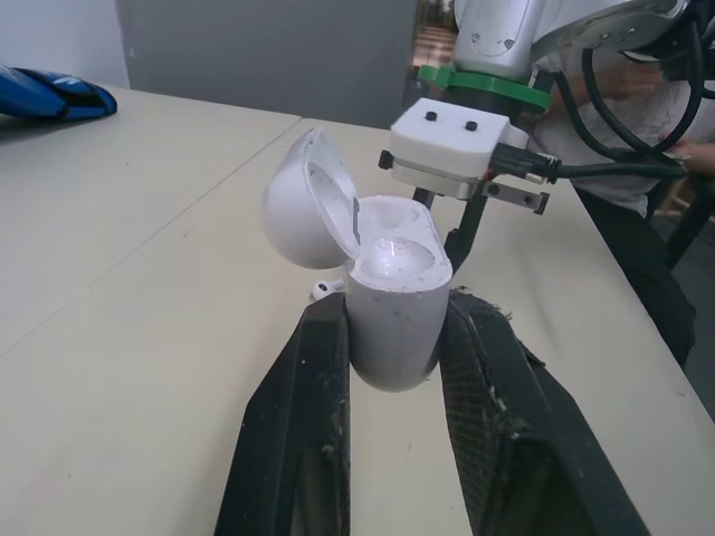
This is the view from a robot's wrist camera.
Please compare pixel (554, 267) and the open case seen at (391, 296) and say which is nearer to the camera. Tell me briefly.
=> The open case seen at (391, 296), it seems.
Please compare pixel (122, 47) and pixel (620, 351) and say which is nearer to the camera. Tell me briefly.
=> Pixel (620, 351), it seems.
Please compare pixel (314, 221) and pixel (631, 334) and say which is nearer to the camera. Tell me briefly.
=> Pixel (314, 221), it seems.
Please compare pixel (350, 309) and pixel (533, 323) and say which is nearer to the camera. Tell me briefly.
=> Pixel (350, 309), it seems.
What's the as-the-crow-flies distance from the open case seen at (391, 296) to pixel (314, 221)? Tell me briefly.
=> roughly 1.9 centimetres
How far from pixel (350, 309) is pixel (122, 47)? Tell me briefly.
=> Approximately 90.1 centimetres.
Pixel (533, 323) from pixel (554, 267), distance? Tell me briefly.
=> Just about 8.6 centimetres.
